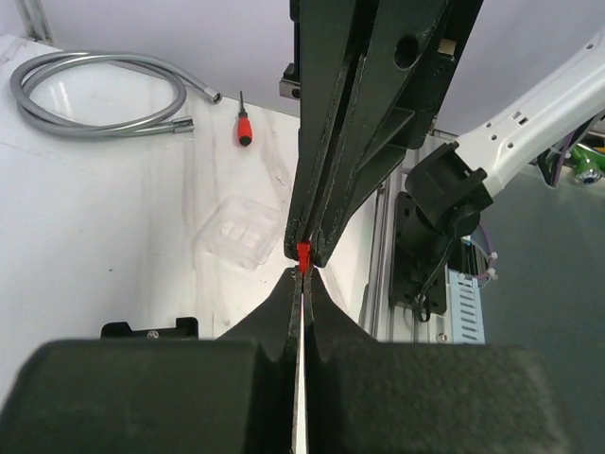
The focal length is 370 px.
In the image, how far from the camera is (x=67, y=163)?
48.9cm

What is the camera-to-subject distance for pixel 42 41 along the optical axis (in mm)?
686

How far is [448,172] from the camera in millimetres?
387

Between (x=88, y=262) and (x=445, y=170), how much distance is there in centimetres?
39.8

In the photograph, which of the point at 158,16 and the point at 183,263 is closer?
the point at 183,263

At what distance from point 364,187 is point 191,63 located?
0.620 metres

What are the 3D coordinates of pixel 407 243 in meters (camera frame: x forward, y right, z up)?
(0.474, 0.135, -0.019)

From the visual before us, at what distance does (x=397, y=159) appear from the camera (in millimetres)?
170

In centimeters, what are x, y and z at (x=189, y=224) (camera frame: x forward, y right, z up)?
(45.8, -14.0, 0.5)

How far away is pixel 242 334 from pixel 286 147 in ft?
1.717

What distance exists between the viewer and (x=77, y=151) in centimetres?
50.4

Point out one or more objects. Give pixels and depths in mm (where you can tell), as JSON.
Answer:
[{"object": "screwdriver", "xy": [244, 128], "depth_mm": 573}, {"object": "small red fuse", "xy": [302, 256], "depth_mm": 136}, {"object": "hose", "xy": [95, 90], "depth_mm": 594}, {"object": "clear cover", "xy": [238, 234]}]

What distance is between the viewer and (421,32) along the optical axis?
4.21 inches

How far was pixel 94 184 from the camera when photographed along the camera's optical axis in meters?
0.474

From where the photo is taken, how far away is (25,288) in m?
0.372

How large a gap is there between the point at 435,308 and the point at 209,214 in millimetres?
299

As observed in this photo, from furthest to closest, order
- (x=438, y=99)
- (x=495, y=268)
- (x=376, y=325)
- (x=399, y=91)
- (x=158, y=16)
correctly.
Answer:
(x=158, y=16) > (x=495, y=268) > (x=376, y=325) > (x=438, y=99) > (x=399, y=91)
